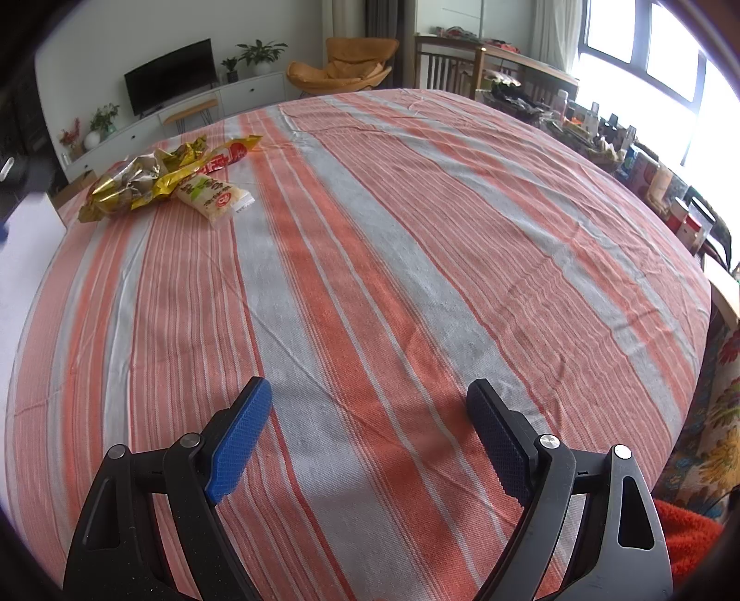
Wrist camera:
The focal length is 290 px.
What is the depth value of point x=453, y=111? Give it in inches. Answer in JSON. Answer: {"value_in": 16}
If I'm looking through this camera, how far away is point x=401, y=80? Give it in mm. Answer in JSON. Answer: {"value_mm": 1911}
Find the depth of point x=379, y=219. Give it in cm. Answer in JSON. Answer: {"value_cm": 20}
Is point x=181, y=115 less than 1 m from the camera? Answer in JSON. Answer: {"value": false}
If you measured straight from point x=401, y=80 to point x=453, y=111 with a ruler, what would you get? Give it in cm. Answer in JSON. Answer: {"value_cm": 223}
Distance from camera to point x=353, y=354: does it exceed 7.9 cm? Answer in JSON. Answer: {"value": true}
